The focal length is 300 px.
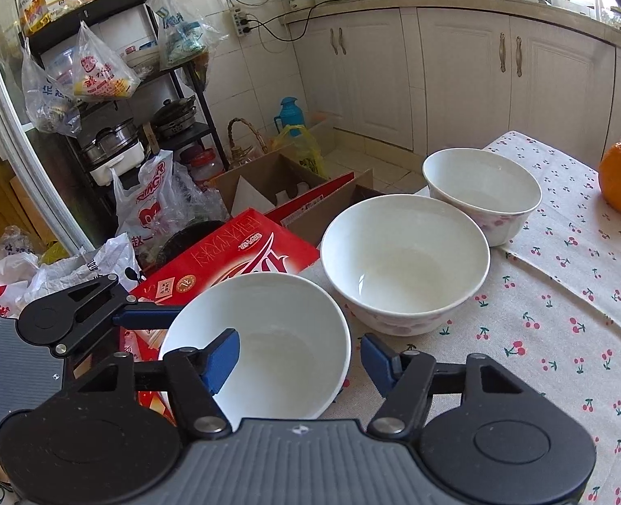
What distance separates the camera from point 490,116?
2.881ft

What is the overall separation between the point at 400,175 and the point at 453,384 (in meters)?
1.407

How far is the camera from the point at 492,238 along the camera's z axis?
0.701 feet

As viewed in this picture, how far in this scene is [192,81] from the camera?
3.286ft

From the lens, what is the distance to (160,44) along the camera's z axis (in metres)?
0.820

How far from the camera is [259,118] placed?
156.0 centimetres

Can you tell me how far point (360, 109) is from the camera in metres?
1.411

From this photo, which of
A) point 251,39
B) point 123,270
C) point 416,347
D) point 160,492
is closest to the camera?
point 160,492

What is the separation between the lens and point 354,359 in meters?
0.190

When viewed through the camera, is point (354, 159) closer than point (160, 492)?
No

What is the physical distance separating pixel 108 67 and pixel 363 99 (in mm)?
1137

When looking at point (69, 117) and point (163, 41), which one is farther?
point (163, 41)

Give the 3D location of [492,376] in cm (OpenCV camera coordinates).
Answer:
(5.4, 3.6, 7.2)

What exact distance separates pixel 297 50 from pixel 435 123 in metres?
0.907

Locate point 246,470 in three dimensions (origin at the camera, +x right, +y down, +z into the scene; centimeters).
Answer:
(-1.0, 3.6, 4.0)

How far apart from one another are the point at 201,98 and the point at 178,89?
0.985 ft

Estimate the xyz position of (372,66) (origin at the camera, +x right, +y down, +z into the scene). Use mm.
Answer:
(284, -840, 1169)

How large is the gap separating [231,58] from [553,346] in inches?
65.76

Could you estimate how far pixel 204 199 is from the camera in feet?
3.154

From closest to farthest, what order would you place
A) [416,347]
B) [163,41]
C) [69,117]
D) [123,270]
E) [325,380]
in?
[325,380]
[416,347]
[123,270]
[69,117]
[163,41]

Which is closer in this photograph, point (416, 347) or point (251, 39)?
point (416, 347)

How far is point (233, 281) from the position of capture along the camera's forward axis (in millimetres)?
176

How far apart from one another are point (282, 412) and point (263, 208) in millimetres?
692
